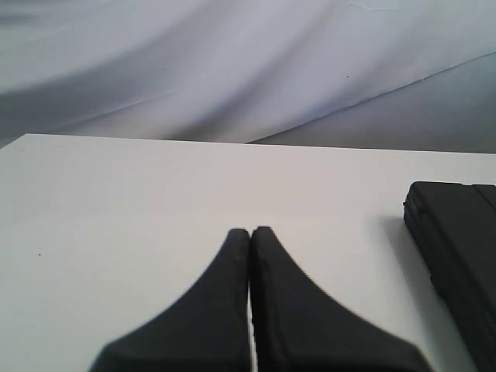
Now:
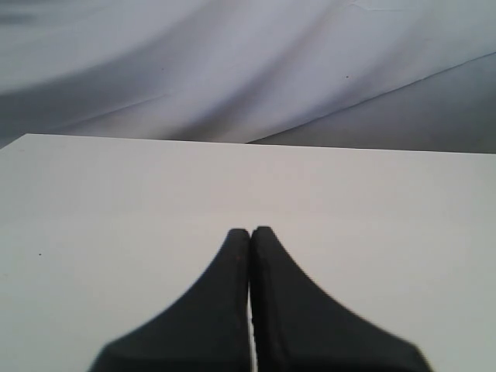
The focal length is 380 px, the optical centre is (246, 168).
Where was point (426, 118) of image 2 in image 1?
[427, 118]
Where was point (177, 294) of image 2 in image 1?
[177, 293]
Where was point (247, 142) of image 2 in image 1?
[248, 142]
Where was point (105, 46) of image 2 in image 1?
[105, 46]
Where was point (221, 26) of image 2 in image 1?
[221, 26]
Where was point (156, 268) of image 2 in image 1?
[157, 268]
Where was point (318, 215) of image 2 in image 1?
[319, 215]
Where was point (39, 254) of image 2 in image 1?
[39, 254]
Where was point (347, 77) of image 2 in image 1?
[347, 77]
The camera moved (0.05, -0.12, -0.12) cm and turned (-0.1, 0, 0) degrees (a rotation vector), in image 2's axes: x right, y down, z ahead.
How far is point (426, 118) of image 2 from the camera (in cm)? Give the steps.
Same point in image 1: (427, 118)
Lens distortion: small
Without the rotation = (427, 118) rotated by (0.1, 0, 0) degrees = (427, 117)
Shift in x = 427 - 426 = 1 px, too small to triangulate
Depth: about 93.6 cm
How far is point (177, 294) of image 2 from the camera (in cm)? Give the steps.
Same point in image 1: (177, 293)
Lens distortion: small
Without the rotation = (177, 293) rotated by (0.1, 0, 0) degrees = (177, 292)
Shift in y = 292 - 294 = -2 px, too small to triangulate
Depth: about 37.3 cm
